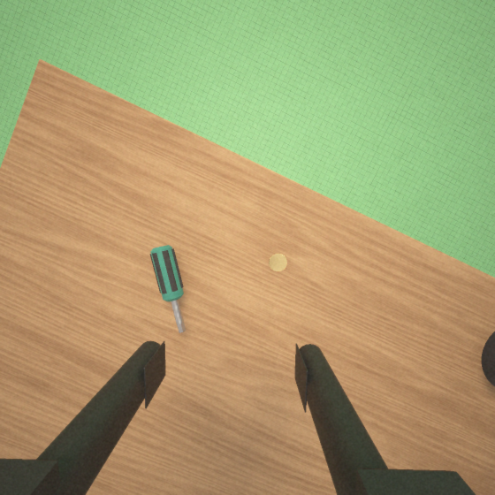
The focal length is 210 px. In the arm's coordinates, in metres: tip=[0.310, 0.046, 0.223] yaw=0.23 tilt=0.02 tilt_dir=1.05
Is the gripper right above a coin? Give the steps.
Coin: at (277, 262)
Where the gripper would land: (239, 291)
Gap right in the picture ≈ 0.043 m
Gap up in the picture ≈ 0.034 m
Picture right, in the arm's axes = (cos(yaw), sin(yaw)) = (cos(0.23), sin(0.23)) = (0.974, 0.228)
Picture up, in the arm's axes = (-sin(yaw), cos(yaw)) = (-0.228, 0.974)
Move = gap right × picture right + gap up × picture up = 0.043 × (0.974, 0.228) + 0.034 × (-0.228, 0.974) = (0.034, 0.043) m
Target = tip + move = (0.310, 0.046) + (0.034, 0.043) = (0.344, 0.089) m
Length of the move = √(0.034² + 0.043²) = 0.055 m
Lined up (within 0.02 m)? 0.055 ≥ 0.02, so no
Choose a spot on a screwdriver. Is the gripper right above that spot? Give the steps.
Screwdriver: at (169, 279)
Where the gripper would land: (239, 291)
Gap right in the picture ≈ -0.070 m
Gap up in the picture ≈ 0.016 m
Picture right, in the arm's axes = (cos(yaw), sin(yaw)) = (cos(0.23), sin(0.23)) = (0.974, 0.228)
Picture up, in the arm's axes = (-sin(yaw), cos(yaw)) = (-0.228, 0.974)
Move = gap right × picture right + gap up × picture up = -0.070 × (0.974, 0.228) + 0.016 × (-0.228, 0.974) = (-0.072, 0.000) m
Target = tip + move = (0.310, 0.046) + (-0.072, 0.000) = (0.238, 0.046) m
Length of the move = √((-0.072)² + 0.000²) = 0.072 m
Lined up (within 0.02 m)? 0.072 ≥ 0.02, so no
